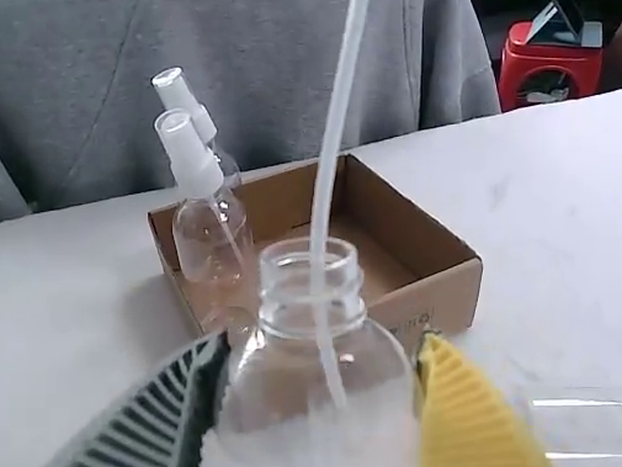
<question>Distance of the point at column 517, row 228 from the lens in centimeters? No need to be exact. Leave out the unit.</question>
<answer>48</answer>
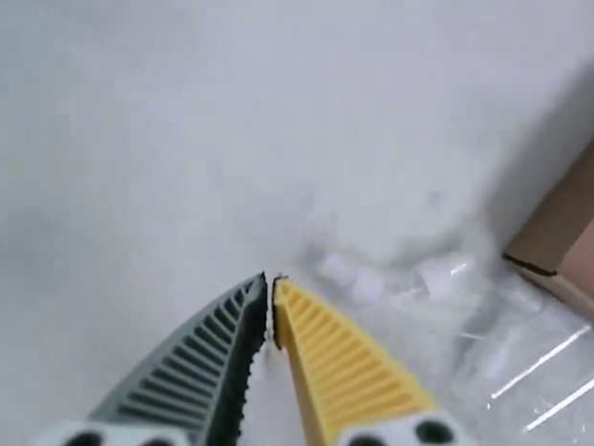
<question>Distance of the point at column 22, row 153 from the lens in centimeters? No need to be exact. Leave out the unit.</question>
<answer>26</answer>
